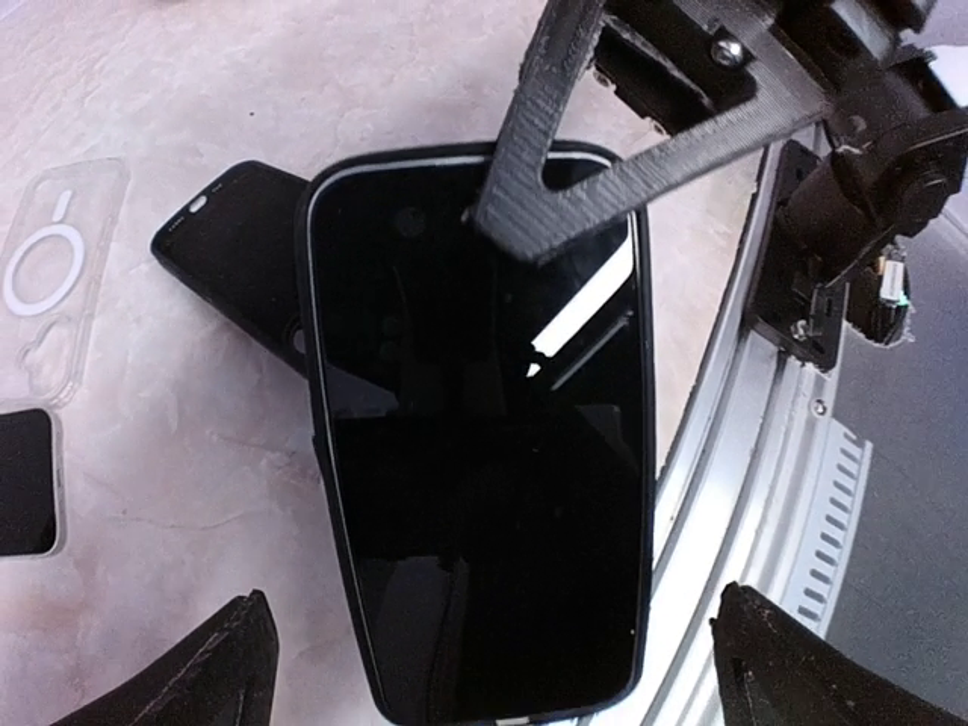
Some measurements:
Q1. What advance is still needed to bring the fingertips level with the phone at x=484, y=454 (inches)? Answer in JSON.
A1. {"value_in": 1.3}

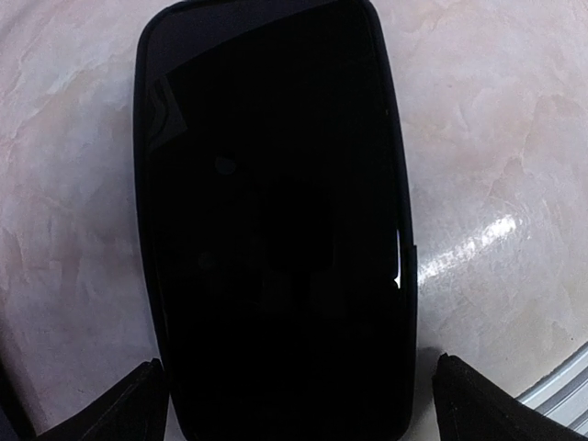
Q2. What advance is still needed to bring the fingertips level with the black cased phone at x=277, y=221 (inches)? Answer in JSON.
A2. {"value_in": 0.6}

